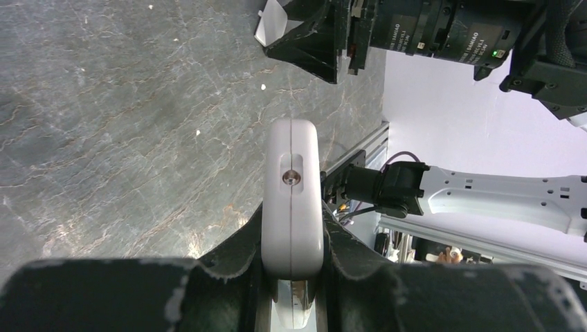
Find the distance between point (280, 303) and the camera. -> 10 centimetres
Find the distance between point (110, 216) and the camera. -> 20 centimetres
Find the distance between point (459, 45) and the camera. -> 23 centimetres
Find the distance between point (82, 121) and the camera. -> 18 centimetres
